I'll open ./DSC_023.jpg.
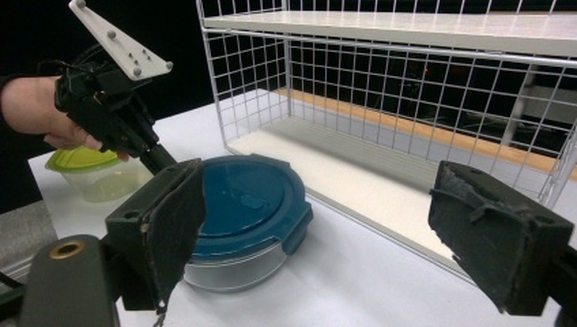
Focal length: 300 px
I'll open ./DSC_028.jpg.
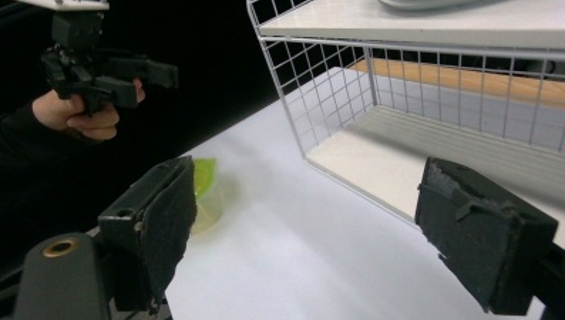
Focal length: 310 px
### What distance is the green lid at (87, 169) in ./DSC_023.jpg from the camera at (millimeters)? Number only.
343

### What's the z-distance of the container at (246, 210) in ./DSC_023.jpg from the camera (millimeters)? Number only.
251

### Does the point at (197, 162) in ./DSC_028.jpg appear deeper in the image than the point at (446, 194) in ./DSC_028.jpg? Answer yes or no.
Yes.

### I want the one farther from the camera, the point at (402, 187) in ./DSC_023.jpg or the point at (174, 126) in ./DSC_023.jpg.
point at (174, 126) in ./DSC_023.jpg

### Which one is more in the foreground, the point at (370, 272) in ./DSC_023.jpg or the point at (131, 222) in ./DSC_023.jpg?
point at (131, 222) in ./DSC_023.jpg

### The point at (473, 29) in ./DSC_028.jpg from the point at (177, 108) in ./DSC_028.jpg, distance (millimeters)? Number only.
1055

